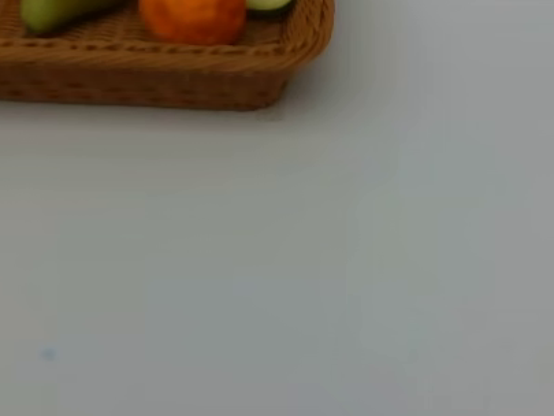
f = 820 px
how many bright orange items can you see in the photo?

One

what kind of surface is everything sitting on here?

A plain, pale whitish surface

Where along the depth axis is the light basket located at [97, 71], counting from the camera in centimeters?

Around 51.5 cm.

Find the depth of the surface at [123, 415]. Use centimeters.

Around 41.0 cm.

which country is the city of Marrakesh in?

Marrakesh is in Morocco.

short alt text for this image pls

Wicker basket with produce, partly in view

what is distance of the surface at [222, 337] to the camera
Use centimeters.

Around 44.0 cm.

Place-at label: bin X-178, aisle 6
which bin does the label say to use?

X-178

